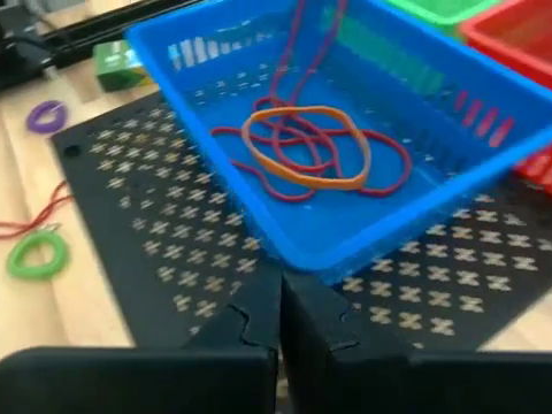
Comparing the blue basket near <527, 109> with the point at <2, 130>, the nearer to the camera is the blue basket near <527, 109>.
The point at <37, 314> is farther from the camera than the point at <305, 219> by 11 centimeters.
The blue basket near <527, 109> and the point at <139, 37> sit about 16 centimeters from each other.
